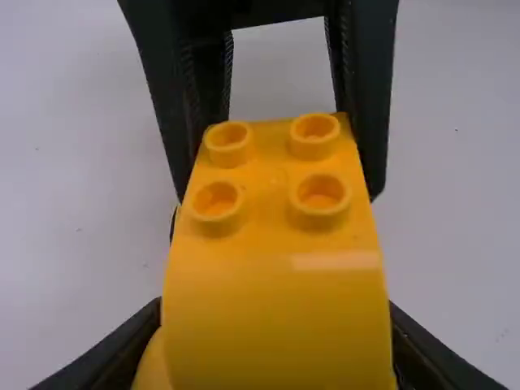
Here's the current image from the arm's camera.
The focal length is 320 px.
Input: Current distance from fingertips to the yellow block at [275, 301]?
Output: approximately 50 millimeters
